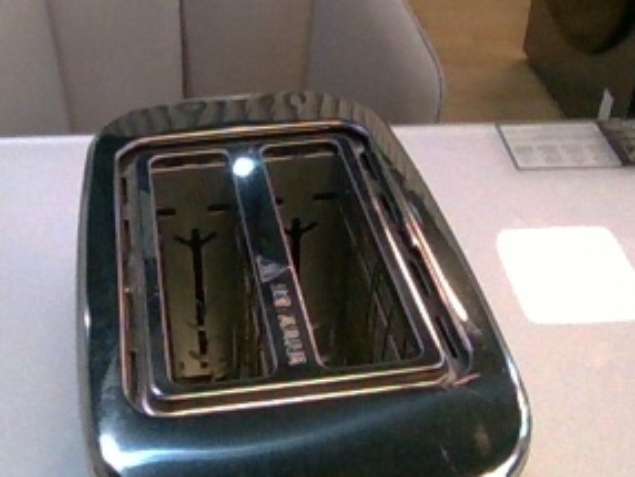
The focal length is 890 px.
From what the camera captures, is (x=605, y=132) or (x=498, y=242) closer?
(x=498, y=242)

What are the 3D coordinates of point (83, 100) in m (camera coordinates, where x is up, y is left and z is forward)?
(0.142, 0.242, 0.887)

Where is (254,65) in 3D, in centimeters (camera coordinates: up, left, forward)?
(18.4, 6.8, 92.9)

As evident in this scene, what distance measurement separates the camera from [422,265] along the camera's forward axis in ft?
1.195

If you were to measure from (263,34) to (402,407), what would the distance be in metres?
0.677

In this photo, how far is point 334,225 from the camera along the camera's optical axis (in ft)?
1.470

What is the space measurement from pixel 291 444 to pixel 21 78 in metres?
0.653

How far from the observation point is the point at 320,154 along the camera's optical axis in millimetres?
433

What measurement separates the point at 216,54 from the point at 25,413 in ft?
1.650

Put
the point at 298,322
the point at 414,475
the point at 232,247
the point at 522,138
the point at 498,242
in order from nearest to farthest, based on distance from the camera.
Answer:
the point at 414,475, the point at 298,322, the point at 232,247, the point at 498,242, the point at 522,138

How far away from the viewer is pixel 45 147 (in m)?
0.762

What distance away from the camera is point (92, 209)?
1.257 ft

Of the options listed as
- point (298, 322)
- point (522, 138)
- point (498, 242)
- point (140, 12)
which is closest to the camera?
point (298, 322)

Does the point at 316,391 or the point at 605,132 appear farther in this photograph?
the point at 605,132

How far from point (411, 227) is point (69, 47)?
59.5 centimetres

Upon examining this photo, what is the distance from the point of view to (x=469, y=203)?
72.1 centimetres

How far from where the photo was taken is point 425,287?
13.99 inches

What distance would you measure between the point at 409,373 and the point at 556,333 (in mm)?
324

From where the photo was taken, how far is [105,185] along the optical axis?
1.301ft

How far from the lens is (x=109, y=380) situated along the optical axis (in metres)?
0.303

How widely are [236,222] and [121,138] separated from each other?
0.080 meters

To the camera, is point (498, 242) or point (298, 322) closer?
point (298, 322)

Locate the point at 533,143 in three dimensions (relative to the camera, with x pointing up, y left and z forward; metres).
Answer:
(0.084, -0.187, 0.787)
